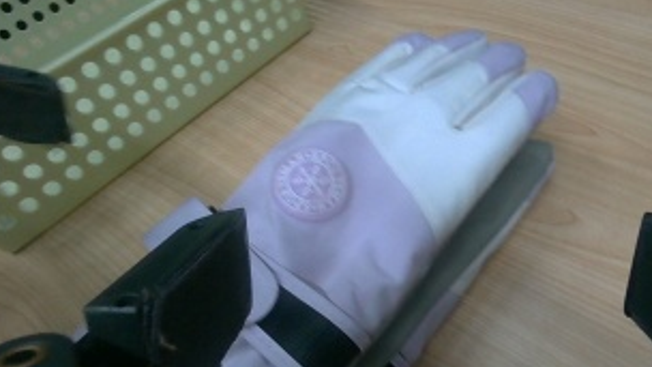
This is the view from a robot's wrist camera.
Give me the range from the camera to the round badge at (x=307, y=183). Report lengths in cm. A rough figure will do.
18 cm

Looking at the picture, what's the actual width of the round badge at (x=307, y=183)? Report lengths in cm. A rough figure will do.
3 cm

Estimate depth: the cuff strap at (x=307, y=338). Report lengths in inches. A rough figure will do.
6 in

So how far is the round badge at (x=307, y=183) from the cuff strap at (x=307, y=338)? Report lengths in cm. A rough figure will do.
6 cm

